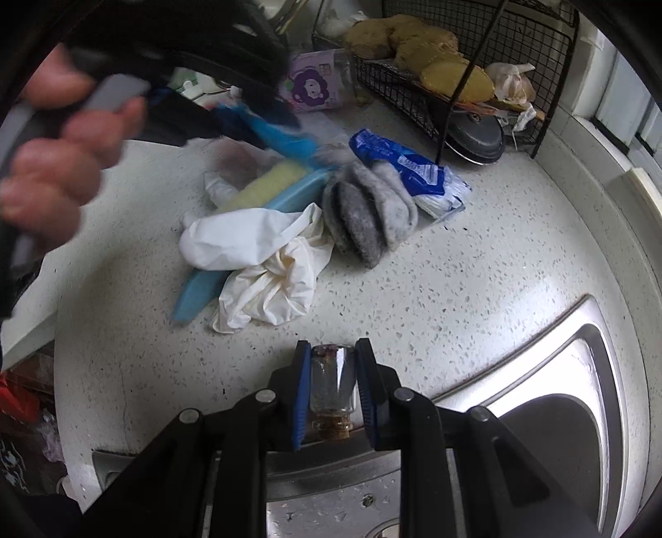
### Range to the spot at (416,97)?
6.0 in

### What distance is the spot at (190,162) from the camera at?
8.0 in

### what is distance of the spot at (324,402) to the camera
3.8 in

### I'd like the distance from the camera to the spot at (229,236).
3.9 in

